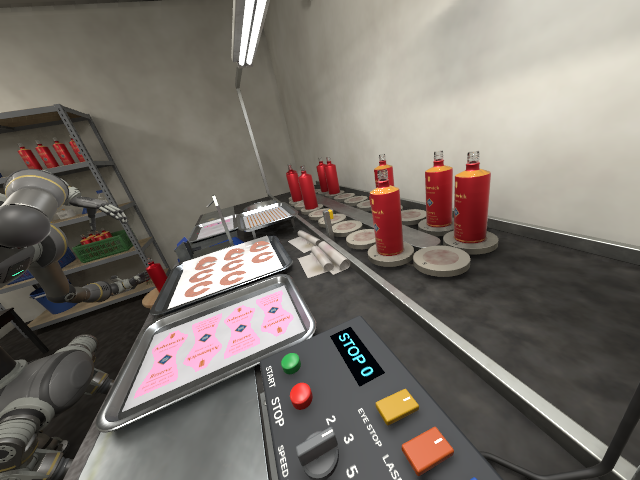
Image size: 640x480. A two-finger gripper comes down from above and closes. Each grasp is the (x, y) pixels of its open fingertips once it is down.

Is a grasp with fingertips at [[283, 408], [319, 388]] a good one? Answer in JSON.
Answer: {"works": true}

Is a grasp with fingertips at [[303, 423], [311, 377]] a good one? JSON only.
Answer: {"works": true}

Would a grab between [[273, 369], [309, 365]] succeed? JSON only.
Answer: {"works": true}

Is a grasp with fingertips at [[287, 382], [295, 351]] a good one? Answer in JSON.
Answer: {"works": true}

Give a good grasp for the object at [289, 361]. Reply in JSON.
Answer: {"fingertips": [[276, 373], [307, 357]]}

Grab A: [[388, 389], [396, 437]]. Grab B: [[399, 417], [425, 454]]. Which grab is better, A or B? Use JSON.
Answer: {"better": "A", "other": "finger_hits_object"}

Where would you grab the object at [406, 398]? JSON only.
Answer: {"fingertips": [[385, 390], [411, 428]]}

